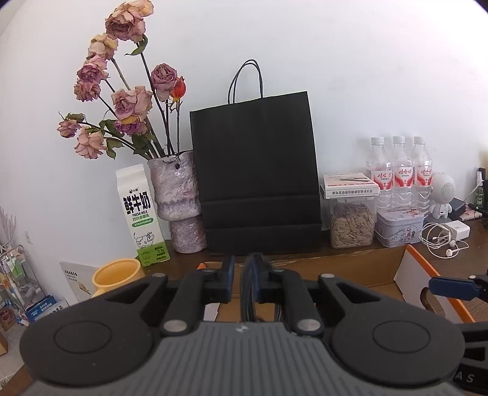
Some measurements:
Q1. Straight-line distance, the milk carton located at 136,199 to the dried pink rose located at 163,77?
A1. 26.4 centimeters

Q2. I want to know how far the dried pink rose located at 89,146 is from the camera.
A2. 38.5 centimeters

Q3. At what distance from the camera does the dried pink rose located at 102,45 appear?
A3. 32.3 centimeters

